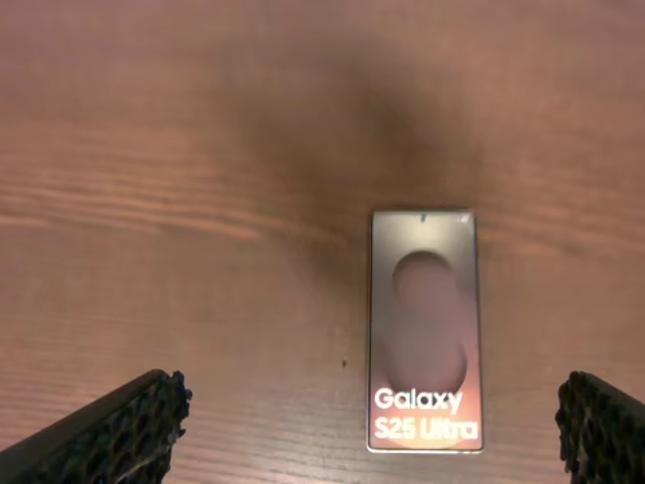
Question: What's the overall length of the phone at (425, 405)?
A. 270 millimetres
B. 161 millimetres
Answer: B

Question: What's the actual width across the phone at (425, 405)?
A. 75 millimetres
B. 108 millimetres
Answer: A

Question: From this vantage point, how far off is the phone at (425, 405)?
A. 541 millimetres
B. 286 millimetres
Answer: B

